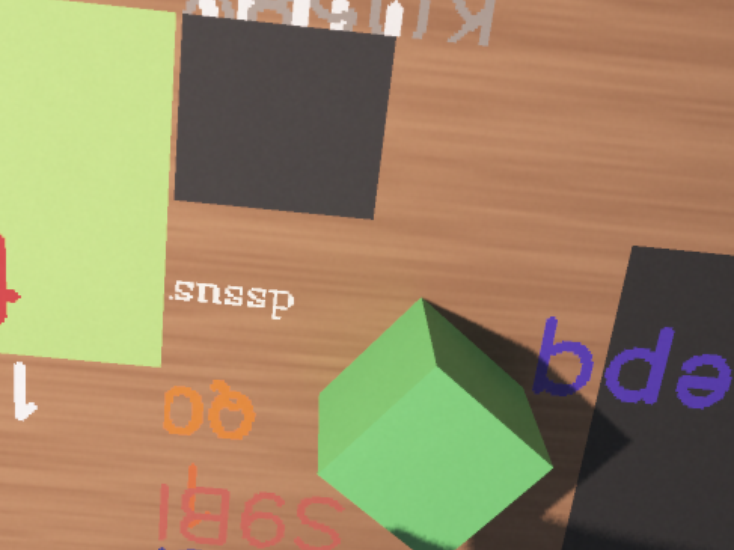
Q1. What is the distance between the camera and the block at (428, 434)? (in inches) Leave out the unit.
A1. 6.6

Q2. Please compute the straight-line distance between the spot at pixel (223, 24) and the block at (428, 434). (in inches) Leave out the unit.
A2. 3.1

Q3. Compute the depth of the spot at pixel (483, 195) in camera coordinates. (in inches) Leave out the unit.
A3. 7.2

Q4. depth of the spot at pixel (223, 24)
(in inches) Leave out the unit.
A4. 6.7

